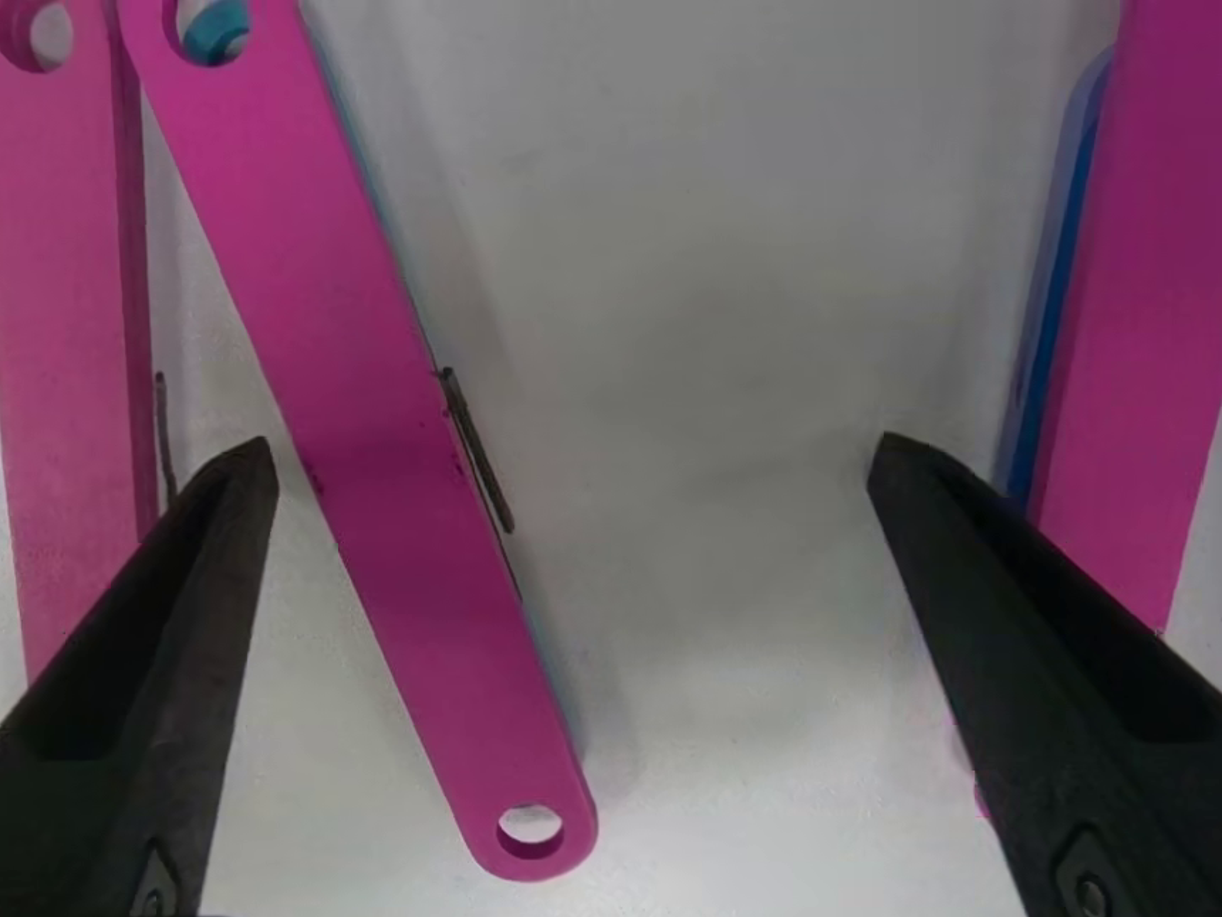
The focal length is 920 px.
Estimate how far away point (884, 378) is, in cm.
12.3
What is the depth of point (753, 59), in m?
0.11
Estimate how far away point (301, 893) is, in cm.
15.1
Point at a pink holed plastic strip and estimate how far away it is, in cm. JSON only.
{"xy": [252, 122], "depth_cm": 10.6}
